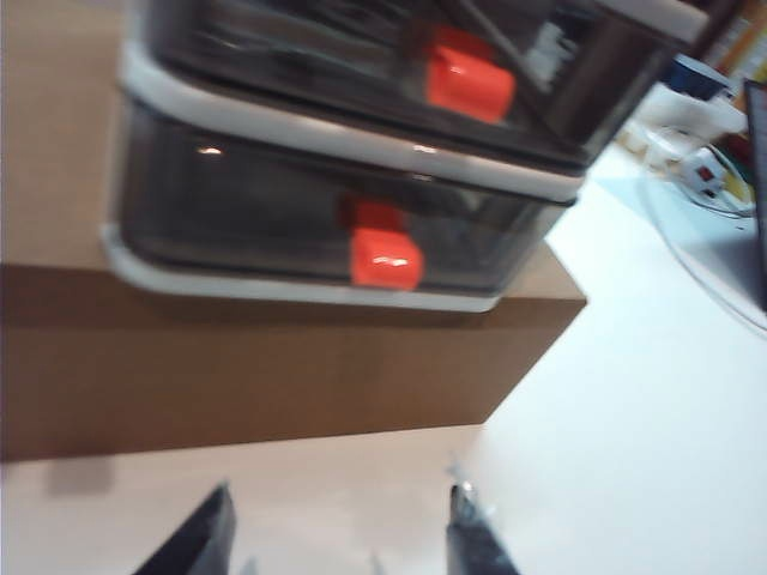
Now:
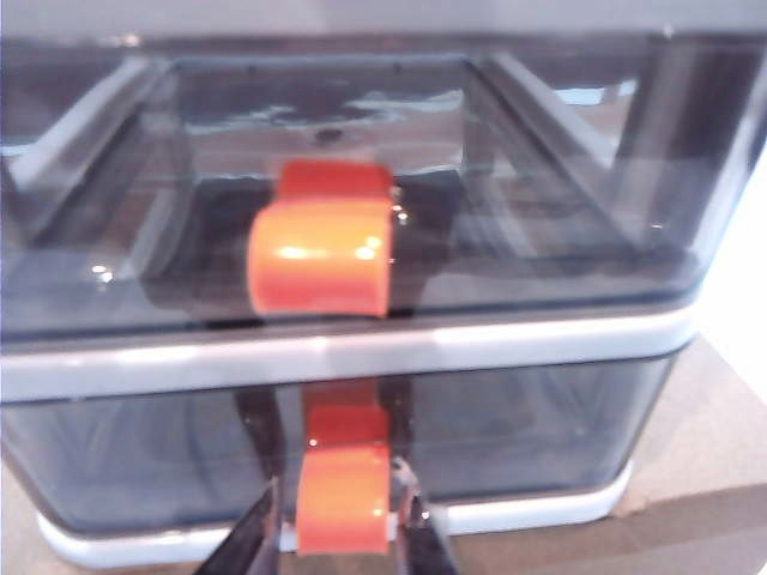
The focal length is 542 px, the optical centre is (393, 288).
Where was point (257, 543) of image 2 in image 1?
on the gripper
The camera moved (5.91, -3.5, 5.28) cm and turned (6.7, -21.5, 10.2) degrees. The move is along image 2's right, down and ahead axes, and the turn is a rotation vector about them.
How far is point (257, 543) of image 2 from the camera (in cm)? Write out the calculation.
In image 1: it moves with the camera, so can't triangulate
Depth by eye ≈ 8.1 cm
